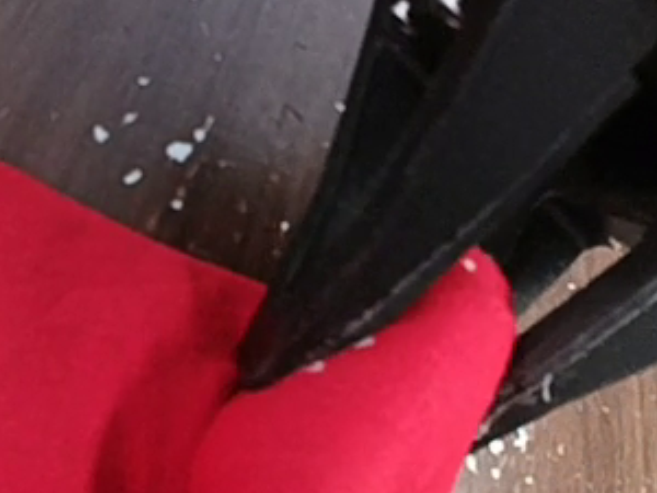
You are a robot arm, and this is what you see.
which nearer the point at (145, 215) vs the point at (272, 489): The point at (272, 489)
the point at (592, 204) depth value: 125 mm
the point at (644, 125) depth: 116 mm
nearer the camera, the point at (53, 44) or the point at (287, 426): The point at (287, 426)
